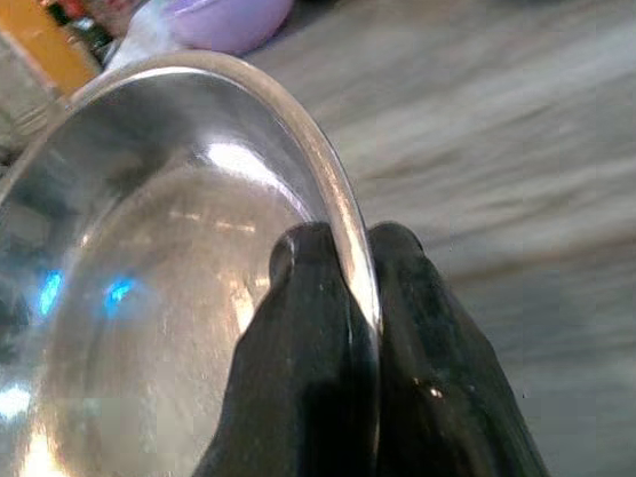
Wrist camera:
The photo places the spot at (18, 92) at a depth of 56.3 cm.
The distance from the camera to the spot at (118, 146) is 14.8 cm.
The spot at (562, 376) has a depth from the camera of 10.9 cm.
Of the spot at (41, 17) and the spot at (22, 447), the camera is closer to the spot at (22, 447).
